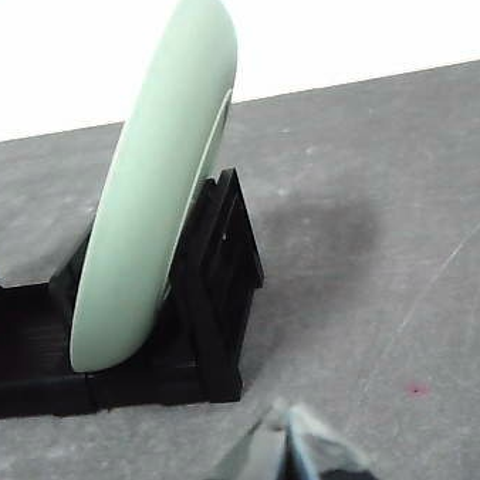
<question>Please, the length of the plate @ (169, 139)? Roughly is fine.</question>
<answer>It's about 0.18m long.</answer>
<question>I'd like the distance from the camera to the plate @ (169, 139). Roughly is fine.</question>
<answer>Looks like 0.24m.</answer>
